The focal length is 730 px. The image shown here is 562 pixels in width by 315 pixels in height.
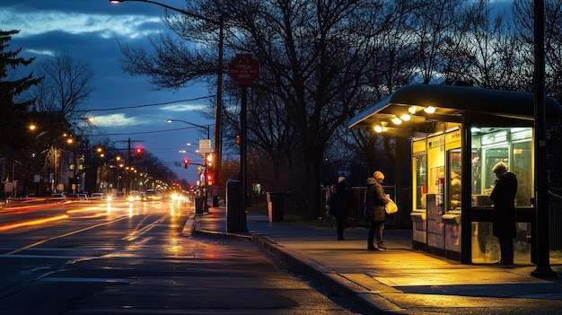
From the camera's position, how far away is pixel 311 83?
32438 millimetres

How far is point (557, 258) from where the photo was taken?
13562mm

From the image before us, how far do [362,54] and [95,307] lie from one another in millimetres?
22272

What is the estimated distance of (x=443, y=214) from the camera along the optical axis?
14.0 m

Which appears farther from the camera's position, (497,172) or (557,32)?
(557,32)

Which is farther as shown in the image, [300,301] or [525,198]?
[525,198]

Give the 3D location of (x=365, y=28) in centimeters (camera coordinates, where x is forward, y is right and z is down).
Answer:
(2894, 338, -515)

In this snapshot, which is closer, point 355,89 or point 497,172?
point 497,172

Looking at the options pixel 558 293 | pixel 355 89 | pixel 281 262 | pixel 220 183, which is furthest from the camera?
pixel 220 183

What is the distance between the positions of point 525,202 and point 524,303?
4543 mm

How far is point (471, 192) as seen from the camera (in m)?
13.0

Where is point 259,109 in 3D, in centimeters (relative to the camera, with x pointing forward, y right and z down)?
(5078, -154, -339)

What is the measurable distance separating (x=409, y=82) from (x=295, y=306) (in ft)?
74.8

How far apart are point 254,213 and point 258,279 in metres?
34.4

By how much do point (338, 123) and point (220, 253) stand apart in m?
14.7

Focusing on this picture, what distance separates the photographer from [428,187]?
15328mm

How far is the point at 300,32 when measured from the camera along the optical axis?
2956 centimetres

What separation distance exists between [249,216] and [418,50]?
563 inches

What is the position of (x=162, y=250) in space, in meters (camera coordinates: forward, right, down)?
(17.73, -2.88, 2.28)

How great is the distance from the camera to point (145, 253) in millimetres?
16797

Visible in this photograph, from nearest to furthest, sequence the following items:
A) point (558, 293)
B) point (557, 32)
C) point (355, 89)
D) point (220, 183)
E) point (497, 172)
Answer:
point (558, 293)
point (497, 172)
point (557, 32)
point (355, 89)
point (220, 183)

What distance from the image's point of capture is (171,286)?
11.0 meters

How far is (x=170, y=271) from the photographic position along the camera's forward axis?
13055mm
